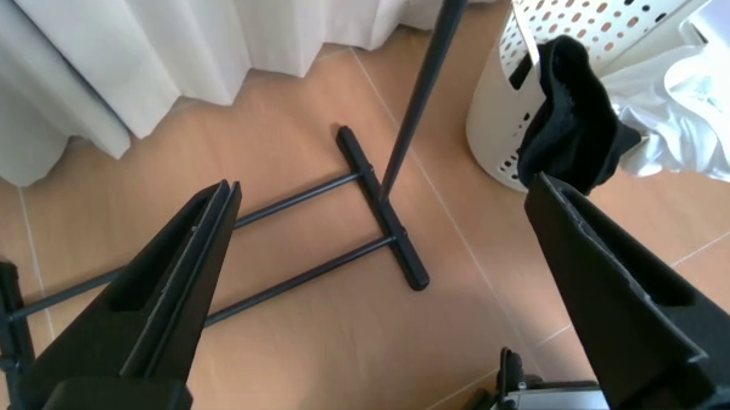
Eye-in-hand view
Pixel (1, 284) is at a depth of seven hundred fifty-three millimetres.
The distance between the lens and pixel (406, 60) is one thousand sixty-nine millimetres.
Of the two, pixel (90, 96) and pixel (410, 69), the farther is pixel (410, 69).
Pixel (90, 96) lies at a distance from pixel (96, 145) of about one hundred forty-two millimetres.
From the lens, pixel (516, 321) is about eight hundred forty-seven millimetres away.
